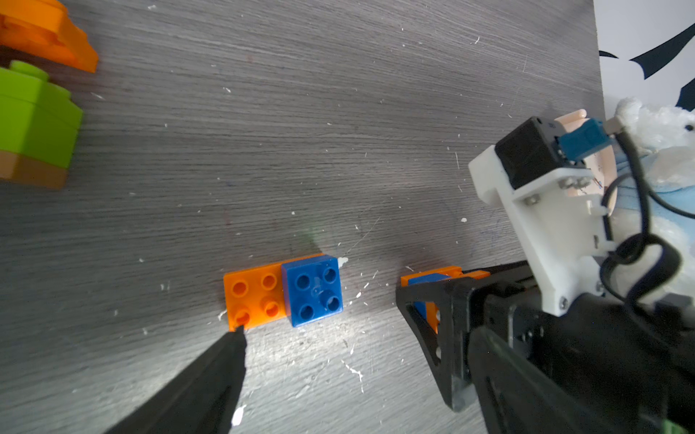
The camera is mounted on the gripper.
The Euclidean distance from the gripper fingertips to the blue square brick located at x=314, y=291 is 50 mm.
